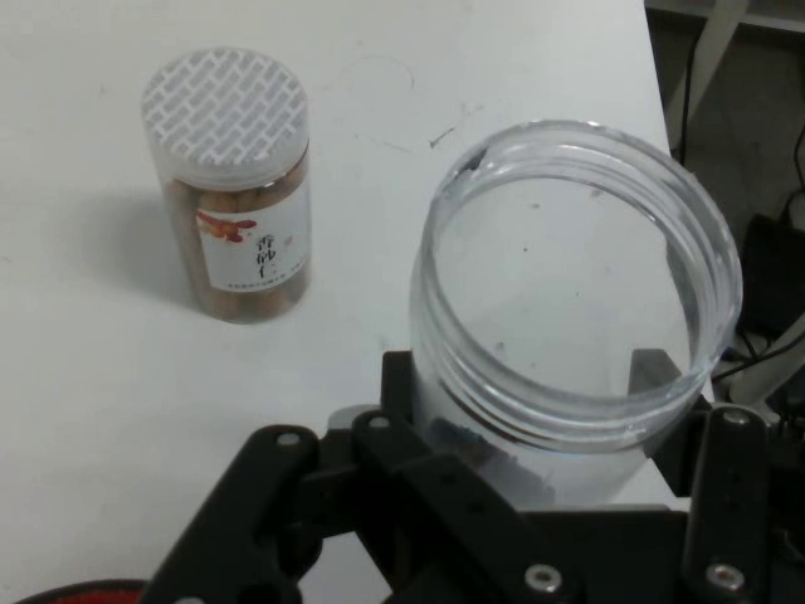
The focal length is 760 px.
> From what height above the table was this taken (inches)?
Around 13.2 inches.
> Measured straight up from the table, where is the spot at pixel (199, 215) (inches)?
Around 3.3 inches.
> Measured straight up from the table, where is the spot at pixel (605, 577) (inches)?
Around 9.0 inches.
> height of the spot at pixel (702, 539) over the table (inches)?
Around 9.2 inches.
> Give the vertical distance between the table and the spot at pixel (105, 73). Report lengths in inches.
Around 0.0 inches.
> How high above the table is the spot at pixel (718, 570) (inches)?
Around 9.4 inches.
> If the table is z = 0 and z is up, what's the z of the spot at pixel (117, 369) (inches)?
Around 0.0 inches.
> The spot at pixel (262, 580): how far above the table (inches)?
Around 9.0 inches.
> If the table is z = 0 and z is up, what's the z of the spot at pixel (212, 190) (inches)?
Around 4.0 inches.
